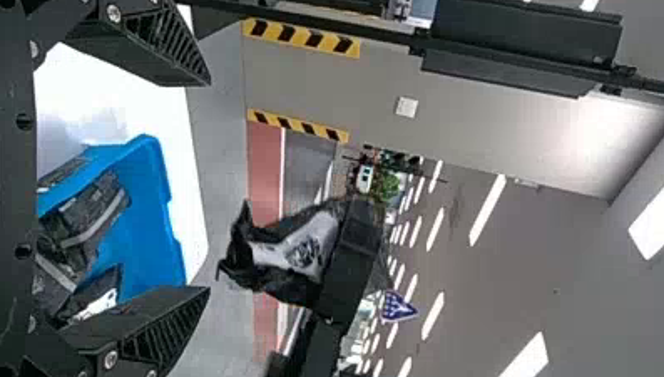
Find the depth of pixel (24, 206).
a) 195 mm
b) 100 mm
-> b)
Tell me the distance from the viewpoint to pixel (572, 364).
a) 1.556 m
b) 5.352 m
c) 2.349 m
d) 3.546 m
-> c)
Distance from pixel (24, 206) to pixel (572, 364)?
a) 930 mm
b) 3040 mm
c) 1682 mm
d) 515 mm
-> b)
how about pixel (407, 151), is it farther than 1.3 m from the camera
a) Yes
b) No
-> a)
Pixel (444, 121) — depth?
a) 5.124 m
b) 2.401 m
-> b)
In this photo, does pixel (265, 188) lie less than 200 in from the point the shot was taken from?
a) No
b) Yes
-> b)
